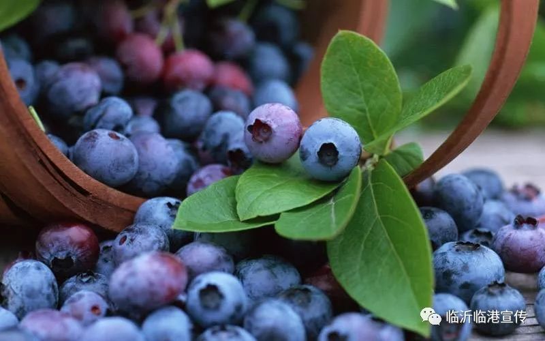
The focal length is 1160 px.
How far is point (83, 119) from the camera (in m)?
0.310
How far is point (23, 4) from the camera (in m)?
0.312
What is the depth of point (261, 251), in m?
0.273
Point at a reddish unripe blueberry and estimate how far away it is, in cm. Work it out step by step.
Position in the image: (147, 282)
Edges: (110, 297), (185, 268)
Size in pixels = √((185 - 110)² + (297 - 268)²) = 80 px
Real size ≈ 1.6 cm
Distance = focal length × real size / size in pixels = 1160 × 1.6 / 80 = 23.2 cm
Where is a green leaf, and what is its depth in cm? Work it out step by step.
Position in the image: (386, 253)
Edges: (378, 163), (398, 325)
Size in pixels = √((398 - 378)² + (325 - 163)²) = 163 px
Real size ≈ 3.4 cm
Distance = focal length × real size / size in pixels = 1160 × 3.4 / 163 = 24.2 cm
